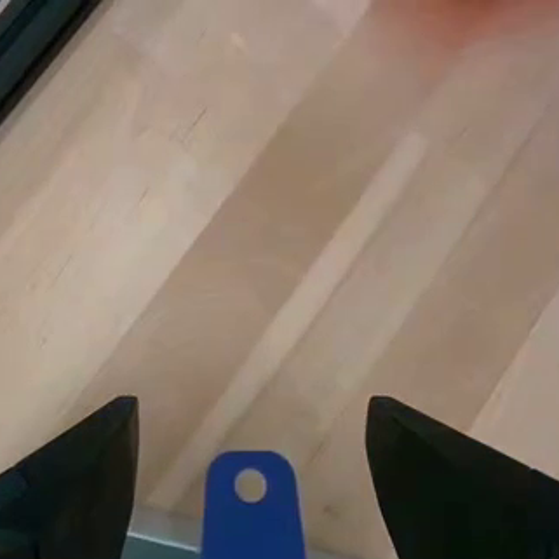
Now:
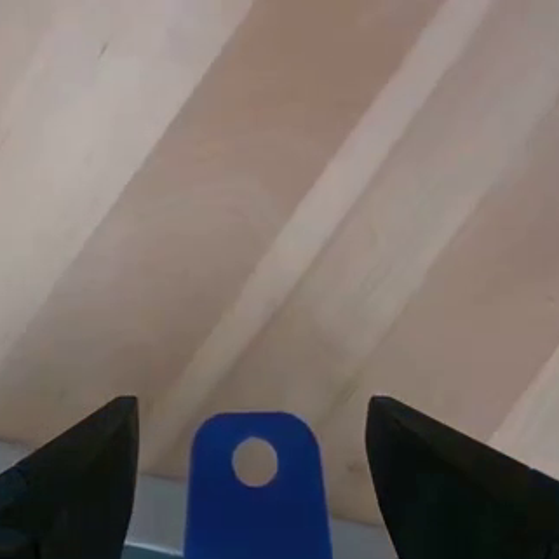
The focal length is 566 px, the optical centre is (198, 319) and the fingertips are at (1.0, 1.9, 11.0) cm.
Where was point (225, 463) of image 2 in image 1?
[229, 485]
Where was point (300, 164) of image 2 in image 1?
[282, 278]
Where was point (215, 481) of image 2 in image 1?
[221, 499]
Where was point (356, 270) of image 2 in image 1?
[324, 356]
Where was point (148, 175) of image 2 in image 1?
[173, 284]
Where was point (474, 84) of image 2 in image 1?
[405, 222]
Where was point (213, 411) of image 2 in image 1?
[220, 452]
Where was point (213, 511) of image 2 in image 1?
[222, 521]
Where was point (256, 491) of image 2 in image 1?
[252, 507]
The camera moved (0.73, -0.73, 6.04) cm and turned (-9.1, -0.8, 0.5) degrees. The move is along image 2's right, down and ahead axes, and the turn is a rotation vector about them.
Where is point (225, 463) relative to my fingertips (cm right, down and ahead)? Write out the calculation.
In image 1: (229, 485)
Lens distortion: small
Without the rotation = (229, 485) rotated by (9.1, 0.8, -0.5) degrees = (237, 391)
Shift in y = 391 − 463 = -72 px
Pixels from centre = 391 − 319 = 72 px
Depth = (focal length × move down − pixels from centre × move ahead) ÷ shift = (566 × (-0.73) − 72 × 6.04) ÷ (-72) = (-413.18 − 434.88) ÷ (-72) = -848.06 ÷ (-72) = 11.8 cm
Right of the camera = (x − centre x) × depth ÷ focal length = (225 − 198) × 11.8 ÷ 566 = 0.6 cm
Down from the camera = (y − centre y) × depth ÷ focal length = (463 − 319) × 11.8 ÷ 566 = 3.0 cm
From the fingertips = (right, down, depth) − fingertips = (0.6, 3.0, 11.8) − (1.0, 1.9, 11.0) = (-0.4, 1.1, 0.8) cm
Between the fingers? maybe
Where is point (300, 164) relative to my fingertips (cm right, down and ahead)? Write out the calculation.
In image 1: (282, 278)
Lens distortion: small, but the parallax is too slight for a reliable depth
Estimated depth ≈ 17.4 cm
Right of the camera = (x − centre x) × depth ÷ focal length = (300 − 198) × 17.4 ÷ 566 = 3.1 cm
Down from the camera = (y − centre y) × depth ÷ focal length = (164 − 319) × 17.4 ÷ 566 = -4.8 cm
From the fingertips = (right, down, depth) − fingertips = (3.1, -4.8, 17.4) − (1.0, 1.9, 11.0) = (2.1, -6.7, 6.4) cm
Between the fingers? no
